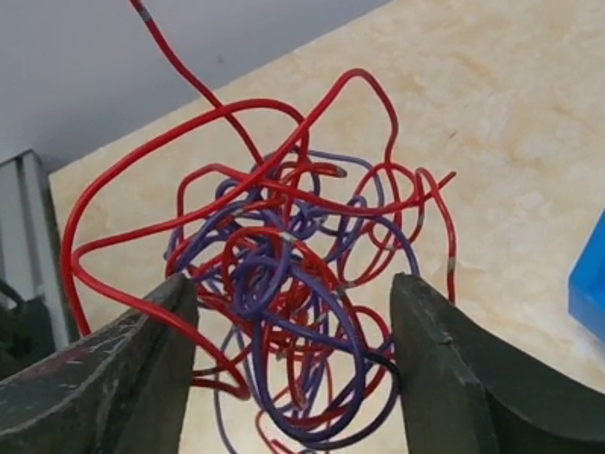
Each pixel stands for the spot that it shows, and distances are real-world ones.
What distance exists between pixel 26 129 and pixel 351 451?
0.462 m

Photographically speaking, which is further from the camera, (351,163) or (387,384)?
(351,163)

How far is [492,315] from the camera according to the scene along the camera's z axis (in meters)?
0.395

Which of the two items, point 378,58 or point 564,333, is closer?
point 564,333

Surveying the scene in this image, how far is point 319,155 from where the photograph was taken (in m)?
0.531

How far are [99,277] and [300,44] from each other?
337 mm

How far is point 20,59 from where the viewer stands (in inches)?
23.62

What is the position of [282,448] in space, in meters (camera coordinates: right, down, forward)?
(-0.011, 0.125, 0.377)

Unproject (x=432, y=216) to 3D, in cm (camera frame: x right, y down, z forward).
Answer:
(9.1, -0.8, 45.8)

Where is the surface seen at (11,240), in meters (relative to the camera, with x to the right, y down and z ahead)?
(-0.252, 0.011, 0.572)

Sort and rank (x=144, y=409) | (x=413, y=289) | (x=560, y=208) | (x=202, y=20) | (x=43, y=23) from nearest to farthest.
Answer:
(x=144, y=409) → (x=413, y=289) → (x=560, y=208) → (x=43, y=23) → (x=202, y=20)

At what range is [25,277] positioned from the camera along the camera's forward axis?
53.6cm

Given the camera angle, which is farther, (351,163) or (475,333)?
(351,163)

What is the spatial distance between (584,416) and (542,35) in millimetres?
543

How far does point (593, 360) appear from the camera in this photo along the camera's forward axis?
35.9 cm

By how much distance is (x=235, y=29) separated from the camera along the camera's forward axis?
662 mm

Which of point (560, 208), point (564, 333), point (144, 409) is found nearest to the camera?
point (144, 409)

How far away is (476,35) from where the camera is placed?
22.70 inches

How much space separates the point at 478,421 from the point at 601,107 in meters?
0.465

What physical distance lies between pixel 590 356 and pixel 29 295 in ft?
1.338

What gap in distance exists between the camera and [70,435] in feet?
0.224

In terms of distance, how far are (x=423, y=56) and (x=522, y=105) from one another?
0.374ft

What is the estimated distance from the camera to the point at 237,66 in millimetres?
686
